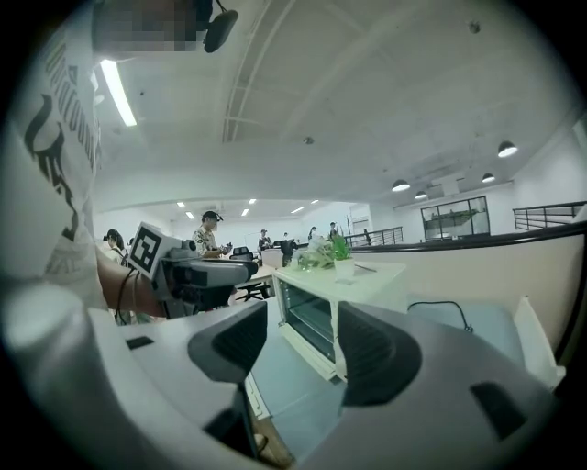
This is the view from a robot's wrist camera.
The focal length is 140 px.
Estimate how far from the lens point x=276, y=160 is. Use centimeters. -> around 296.8 cm
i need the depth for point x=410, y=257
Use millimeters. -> around 605 mm
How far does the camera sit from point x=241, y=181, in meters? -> around 2.676 m
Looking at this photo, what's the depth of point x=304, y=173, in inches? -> around 130.5 in
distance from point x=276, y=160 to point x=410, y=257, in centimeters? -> around 319.0 cm
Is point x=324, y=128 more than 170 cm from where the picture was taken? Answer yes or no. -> yes
